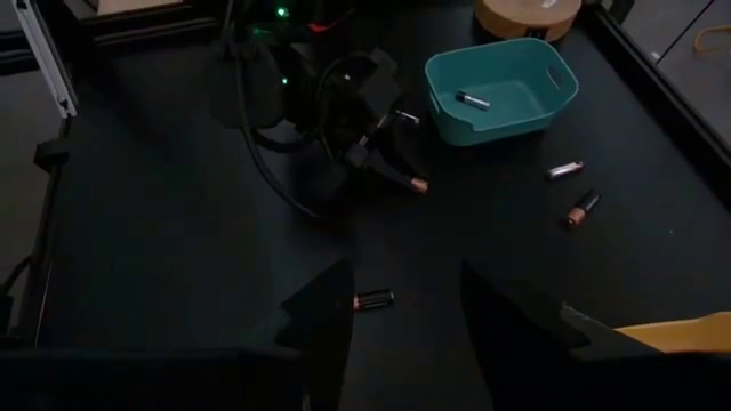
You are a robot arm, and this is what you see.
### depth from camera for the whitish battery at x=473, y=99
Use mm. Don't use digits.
Four hundred sixty-one millimetres.

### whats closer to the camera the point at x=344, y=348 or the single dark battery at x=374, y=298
The point at x=344, y=348.

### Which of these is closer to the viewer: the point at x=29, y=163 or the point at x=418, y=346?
The point at x=418, y=346.

